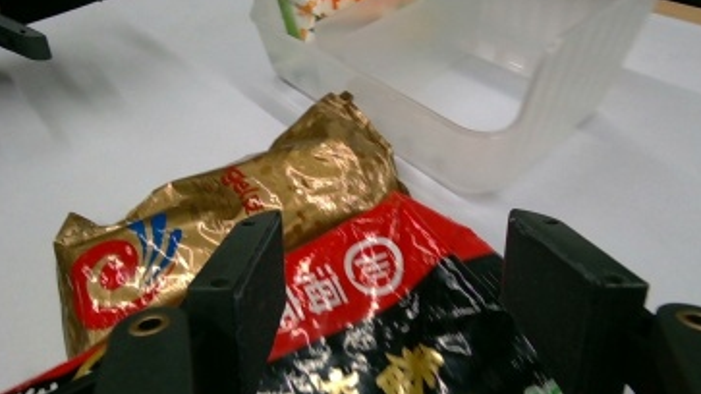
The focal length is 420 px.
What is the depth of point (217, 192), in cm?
21.2
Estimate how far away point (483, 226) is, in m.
0.222
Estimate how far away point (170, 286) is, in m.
0.188
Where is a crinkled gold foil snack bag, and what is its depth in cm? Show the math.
Pixel: (321, 176)
Edge pixels: (60, 291), (379, 134)
Size in the image = sqrt((379 - 60)**2 + (291 - 134)**2) = 356 px
True size ~ 17.7 cm
Distance from the camera = focal length * true size / size in the image = 420 * 17.7 / 356 = 20.9 cm
